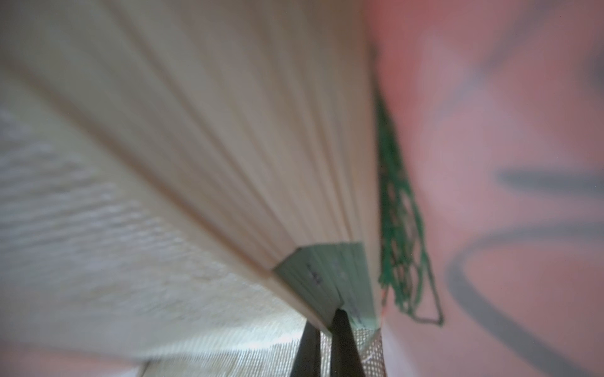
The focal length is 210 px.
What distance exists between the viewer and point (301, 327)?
0.556 ft

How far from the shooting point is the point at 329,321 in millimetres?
71

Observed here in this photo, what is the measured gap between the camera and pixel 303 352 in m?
0.065

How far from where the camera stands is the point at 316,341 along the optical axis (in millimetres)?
70

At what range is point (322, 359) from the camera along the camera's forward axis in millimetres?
155

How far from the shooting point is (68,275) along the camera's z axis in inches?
2.06

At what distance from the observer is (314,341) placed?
2.74 inches

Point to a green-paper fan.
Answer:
(326,274)

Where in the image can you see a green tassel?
(399, 228)
